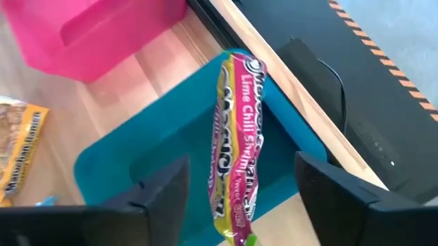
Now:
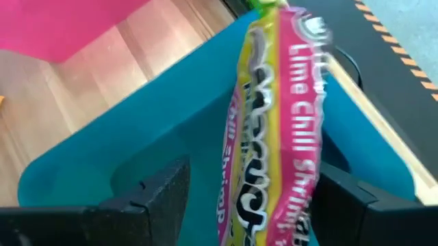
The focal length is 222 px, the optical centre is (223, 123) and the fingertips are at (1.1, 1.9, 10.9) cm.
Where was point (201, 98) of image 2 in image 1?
[197, 108]
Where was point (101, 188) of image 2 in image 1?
[123, 177]
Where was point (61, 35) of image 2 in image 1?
[94, 63]
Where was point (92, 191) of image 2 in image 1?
[118, 178]
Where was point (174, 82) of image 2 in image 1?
[178, 97]
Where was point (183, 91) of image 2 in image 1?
[184, 103]
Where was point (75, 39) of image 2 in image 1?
[103, 65]
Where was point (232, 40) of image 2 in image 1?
[214, 70]
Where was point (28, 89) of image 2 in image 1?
[67, 102]
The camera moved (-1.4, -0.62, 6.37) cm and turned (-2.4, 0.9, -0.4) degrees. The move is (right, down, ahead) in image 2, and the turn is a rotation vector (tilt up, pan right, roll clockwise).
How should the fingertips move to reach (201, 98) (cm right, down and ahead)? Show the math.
Match in image 1: (197, 108)
Lens distortion: small
Corrected for the turn = (197, 108) rotated by (2.4, -0.9, 0.4) degrees = (193, 98)
Shift in x = 193 − 201 = -8 px, too small to triangulate
Estimated depth ≈ 17.4 cm
Right of the camera = (x − centre x) × depth ÷ focal length = (201 − 223) × 17.4 ÷ 222 = -1.7 cm
Down from the camera = (y − centre y) × depth ÷ focal length = (98 − 123) × 17.4 ÷ 222 = -2.0 cm
From the fingertips = (right, down, depth) − fingertips = (-1.7, -2.0, 17.4) − (1.1, 1.9, 10.9) = (-2.8, -3.9, 6.5) cm
If I closed now, would that point be between the fingertips? no
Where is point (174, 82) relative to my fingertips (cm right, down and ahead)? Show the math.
Match in image 1: (178, 97)
Lens distortion: small
Corrected for the turn = (178, 97) rotated by (2.4, -0.9, 0.4) degrees = (174, 87)
Shift in y = 87 − 82 = 5 px, too small to triangulate
Estimated depth ≈ 14.4 cm
Right of the camera = (x − centre x) × depth ÷ focal length = (174 − 223) × 14.4 ÷ 222 = -3.2 cm
Down from the camera = (y − centre y) × depth ÷ focal length = (82 − 123) × 14.4 ÷ 222 = -2.7 cm
From the fingertips = (right, down, depth) − fingertips = (-3.2, -2.7, 14.4) − (1.1, 1.9, 10.9) = (-4.3, -4.6, 3.5) cm
If I closed now, would that point be between the fingertips? no
